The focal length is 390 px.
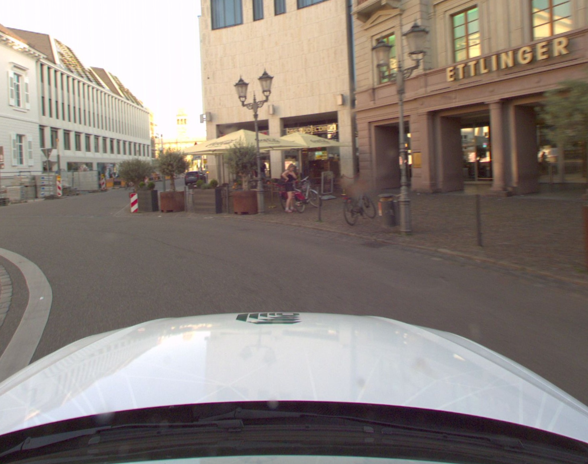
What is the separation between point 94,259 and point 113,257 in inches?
12.1

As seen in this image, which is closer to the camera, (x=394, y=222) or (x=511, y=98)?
(x=394, y=222)

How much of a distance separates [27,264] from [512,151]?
573 inches

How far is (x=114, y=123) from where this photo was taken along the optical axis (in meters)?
53.2

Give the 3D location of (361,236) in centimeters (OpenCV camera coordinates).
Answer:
(147, 7, 885)

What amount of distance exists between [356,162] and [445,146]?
5381 millimetres

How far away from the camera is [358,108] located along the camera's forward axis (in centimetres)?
1876

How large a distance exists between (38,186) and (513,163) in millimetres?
29061

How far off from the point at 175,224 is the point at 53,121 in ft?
117

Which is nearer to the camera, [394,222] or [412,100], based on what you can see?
[394,222]

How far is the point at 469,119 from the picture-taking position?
1776cm

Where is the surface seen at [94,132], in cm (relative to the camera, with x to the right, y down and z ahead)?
(-2472, -1195, 4466)

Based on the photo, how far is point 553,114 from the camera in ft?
17.2

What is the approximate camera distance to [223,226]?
33.5 feet

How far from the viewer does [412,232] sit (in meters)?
8.73

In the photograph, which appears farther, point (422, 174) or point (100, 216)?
point (422, 174)

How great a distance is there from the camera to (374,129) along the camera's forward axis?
18650mm

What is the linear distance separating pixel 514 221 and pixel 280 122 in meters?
15.4

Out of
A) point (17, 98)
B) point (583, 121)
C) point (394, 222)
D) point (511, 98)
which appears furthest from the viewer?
point (17, 98)

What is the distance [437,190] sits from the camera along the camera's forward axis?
15.9m

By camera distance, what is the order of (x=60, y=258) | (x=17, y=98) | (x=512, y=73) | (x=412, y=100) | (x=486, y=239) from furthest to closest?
(x=17, y=98), (x=412, y=100), (x=512, y=73), (x=486, y=239), (x=60, y=258)

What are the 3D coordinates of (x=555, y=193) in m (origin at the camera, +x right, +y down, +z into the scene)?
(8.46, -1.31, 13.31)

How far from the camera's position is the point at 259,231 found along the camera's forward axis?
30.7 ft
